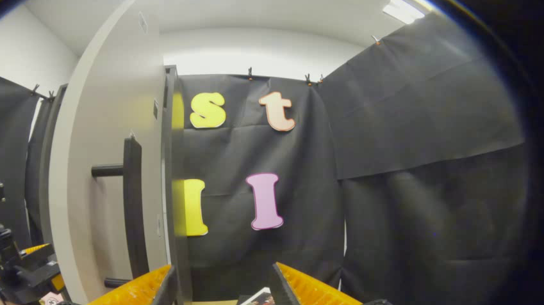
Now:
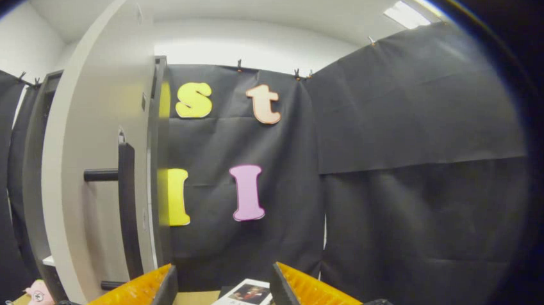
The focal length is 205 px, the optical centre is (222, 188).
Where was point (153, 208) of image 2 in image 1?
[168, 217]
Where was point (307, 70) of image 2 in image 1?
[318, 75]
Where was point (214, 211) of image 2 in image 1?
[232, 221]
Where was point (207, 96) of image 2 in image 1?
[221, 106]
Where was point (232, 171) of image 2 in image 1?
[248, 179]
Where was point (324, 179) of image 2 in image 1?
[342, 185]
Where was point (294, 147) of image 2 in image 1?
[310, 153]
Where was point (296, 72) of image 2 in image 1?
[307, 77]
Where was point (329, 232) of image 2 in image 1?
[348, 238]
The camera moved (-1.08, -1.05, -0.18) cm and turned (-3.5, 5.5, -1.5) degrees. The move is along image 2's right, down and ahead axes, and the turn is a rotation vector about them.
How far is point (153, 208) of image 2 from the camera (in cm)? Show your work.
Match in image 1: (168, 217)
Lens distortion: small
Without the rotation = (168, 217) rotated by (3.5, -5.5, 1.5) degrees = (146, 203)
Disparity in x = 146 - 153 = -7 px, too small to triangulate
Depth by eye ≈ 42.8 cm
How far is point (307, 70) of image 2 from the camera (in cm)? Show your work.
Match in image 1: (318, 75)
Lens distortion: too large to triangulate
Depth by eye ≈ 101.7 cm
